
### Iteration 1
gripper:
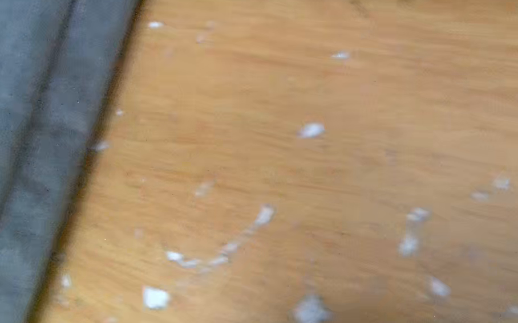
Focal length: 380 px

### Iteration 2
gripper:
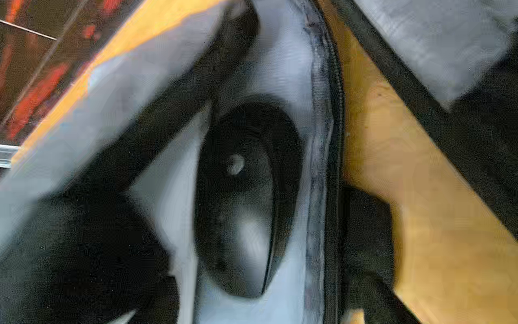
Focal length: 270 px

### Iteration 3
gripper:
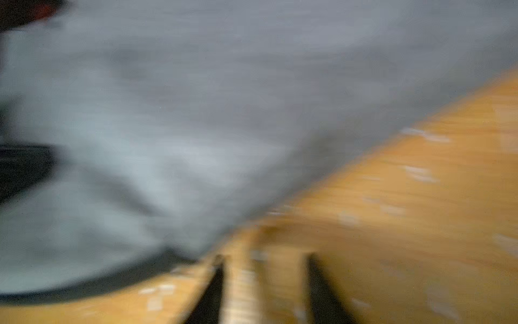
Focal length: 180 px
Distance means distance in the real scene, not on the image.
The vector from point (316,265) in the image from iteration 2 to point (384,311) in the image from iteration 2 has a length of 1.9 in.
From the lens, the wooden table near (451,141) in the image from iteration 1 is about 4.3 in away.
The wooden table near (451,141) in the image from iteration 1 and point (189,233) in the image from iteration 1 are 3.3 in apart.
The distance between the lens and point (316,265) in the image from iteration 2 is 5.1 in.
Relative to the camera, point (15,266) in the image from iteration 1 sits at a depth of 4.6 in.
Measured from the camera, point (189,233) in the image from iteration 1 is 4.8 in away.
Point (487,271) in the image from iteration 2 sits 4.2 in from the camera.
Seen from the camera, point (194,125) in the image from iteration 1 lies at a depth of 5.3 in.
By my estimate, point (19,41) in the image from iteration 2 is 15.3 in from the camera.
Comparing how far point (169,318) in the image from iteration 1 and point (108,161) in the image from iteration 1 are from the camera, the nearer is point (169,318) in the image from iteration 1.
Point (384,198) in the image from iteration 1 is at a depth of 4.3 in.
